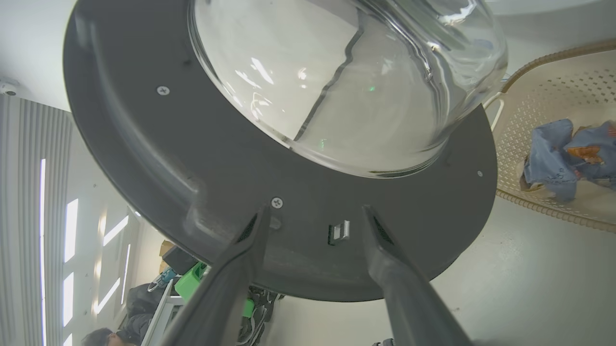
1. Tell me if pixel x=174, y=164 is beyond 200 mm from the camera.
No
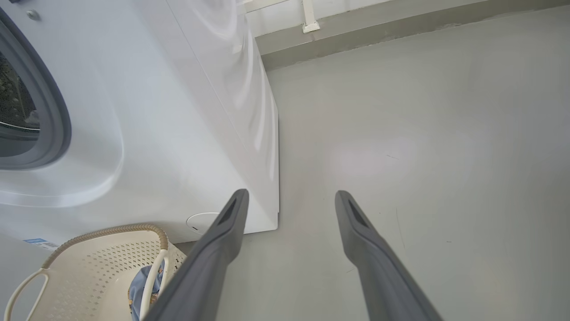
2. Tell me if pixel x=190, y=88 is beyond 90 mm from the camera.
Yes
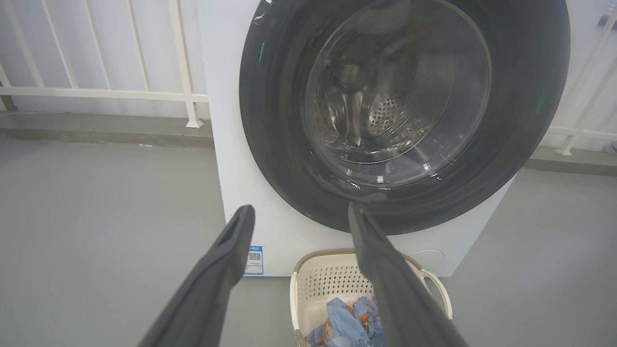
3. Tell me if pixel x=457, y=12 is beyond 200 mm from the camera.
Yes
